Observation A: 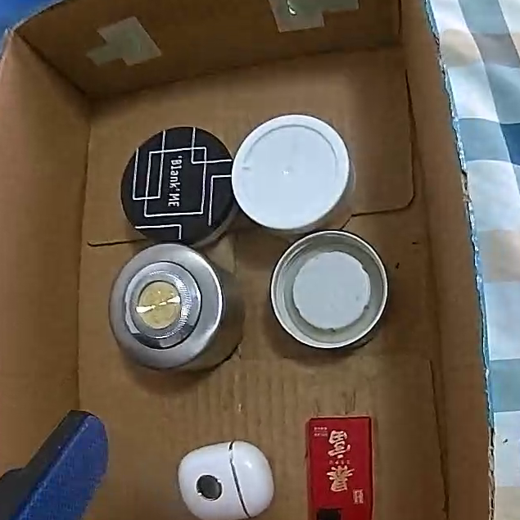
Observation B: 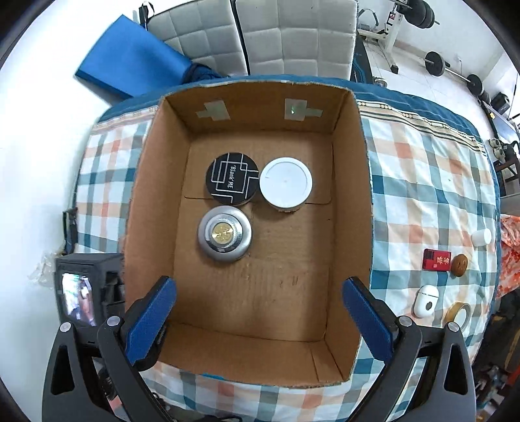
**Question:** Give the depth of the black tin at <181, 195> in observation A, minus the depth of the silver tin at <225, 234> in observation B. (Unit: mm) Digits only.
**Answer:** 61

